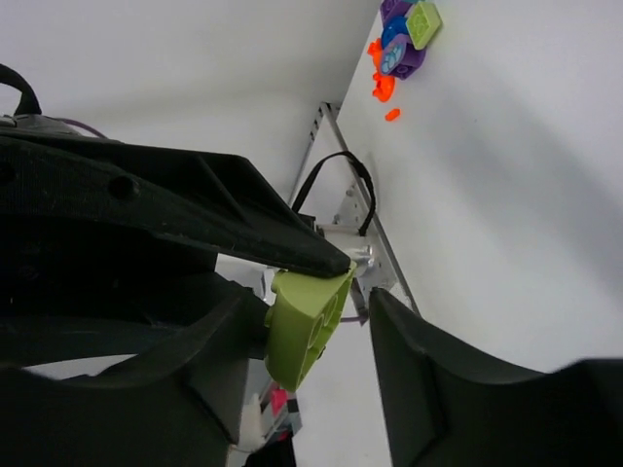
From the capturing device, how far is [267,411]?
3.536 ft

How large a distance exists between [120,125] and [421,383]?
817 millimetres

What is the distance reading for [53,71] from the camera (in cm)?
63.3

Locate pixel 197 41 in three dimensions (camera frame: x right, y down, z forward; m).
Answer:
(-0.207, -0.336, 0.648)

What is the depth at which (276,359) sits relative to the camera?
12.6cm

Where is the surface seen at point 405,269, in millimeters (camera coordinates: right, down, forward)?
(115, 42, 509)

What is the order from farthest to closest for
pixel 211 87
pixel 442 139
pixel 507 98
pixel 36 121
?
pixel 211 87
pixel 442 139
pixel 507 98
pixel 36 121

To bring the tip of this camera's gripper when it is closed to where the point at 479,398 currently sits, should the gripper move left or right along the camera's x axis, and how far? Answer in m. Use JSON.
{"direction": "right", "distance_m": 0.023}

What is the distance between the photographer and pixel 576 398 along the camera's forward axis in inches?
1.41

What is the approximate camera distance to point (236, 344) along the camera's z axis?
10.8cm

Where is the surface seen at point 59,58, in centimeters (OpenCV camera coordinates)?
(-42.3, -29.4, 61.9)

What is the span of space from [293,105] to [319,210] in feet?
0.73

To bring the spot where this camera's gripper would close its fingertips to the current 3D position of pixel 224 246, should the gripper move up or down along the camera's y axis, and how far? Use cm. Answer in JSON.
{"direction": "up", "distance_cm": 1.9}

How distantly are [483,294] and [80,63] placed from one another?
0.71 metres

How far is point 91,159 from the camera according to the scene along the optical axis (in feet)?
0.44

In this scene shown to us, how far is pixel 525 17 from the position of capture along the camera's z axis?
0.34 meters

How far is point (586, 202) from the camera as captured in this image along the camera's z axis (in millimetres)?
290

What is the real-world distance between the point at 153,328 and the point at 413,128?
0.44 meters

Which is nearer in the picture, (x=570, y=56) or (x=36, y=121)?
(x=36, y=121)

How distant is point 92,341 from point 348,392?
564mm

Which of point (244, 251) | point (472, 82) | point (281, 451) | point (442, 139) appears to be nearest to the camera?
point (244, 251)

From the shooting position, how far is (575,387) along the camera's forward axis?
0.04 meters

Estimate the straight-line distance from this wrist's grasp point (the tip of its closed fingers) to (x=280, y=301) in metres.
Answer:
0.03

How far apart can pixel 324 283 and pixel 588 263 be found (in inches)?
10.01

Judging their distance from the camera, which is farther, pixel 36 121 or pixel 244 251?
pixel 36 121

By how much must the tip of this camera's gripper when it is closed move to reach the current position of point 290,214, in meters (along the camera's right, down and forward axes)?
(-0.009, -0.031, 0.012)
